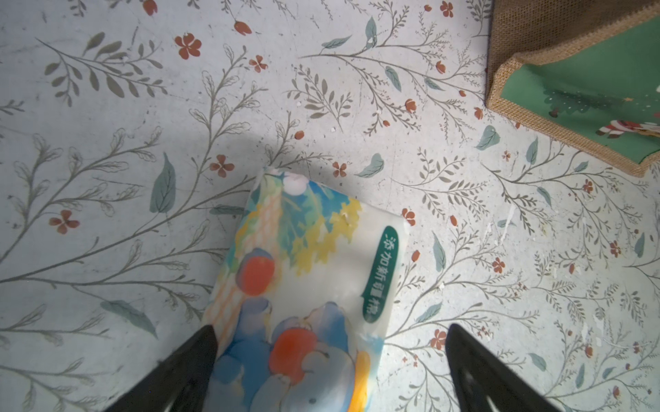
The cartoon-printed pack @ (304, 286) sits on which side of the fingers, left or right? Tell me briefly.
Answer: From what I can see, left.
